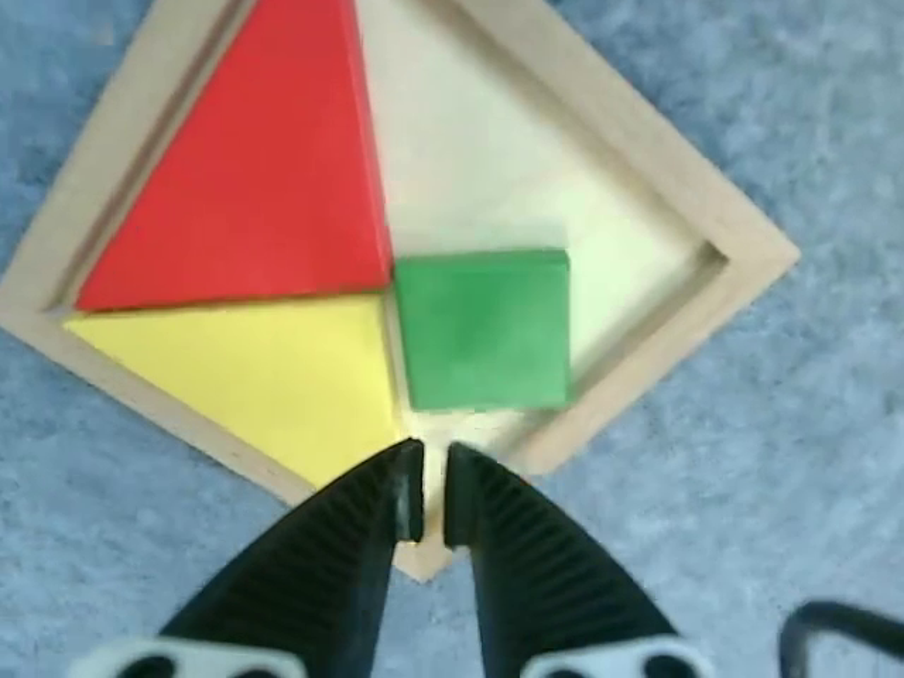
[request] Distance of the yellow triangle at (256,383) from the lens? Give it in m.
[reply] 0.141 m
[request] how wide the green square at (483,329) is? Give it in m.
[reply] 0.035 m
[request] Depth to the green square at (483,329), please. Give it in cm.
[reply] 13.2 cm
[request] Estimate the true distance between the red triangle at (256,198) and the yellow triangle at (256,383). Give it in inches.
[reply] 1.6 in
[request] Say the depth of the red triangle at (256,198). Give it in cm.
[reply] 12.2 cm
